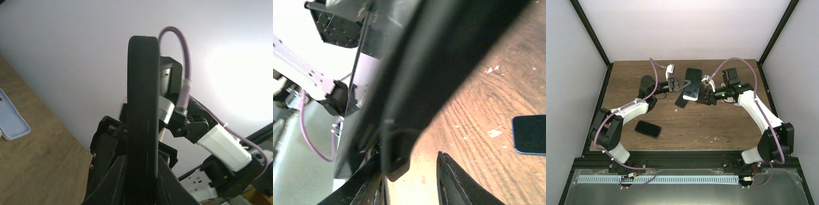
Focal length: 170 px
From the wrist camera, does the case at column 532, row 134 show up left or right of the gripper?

right

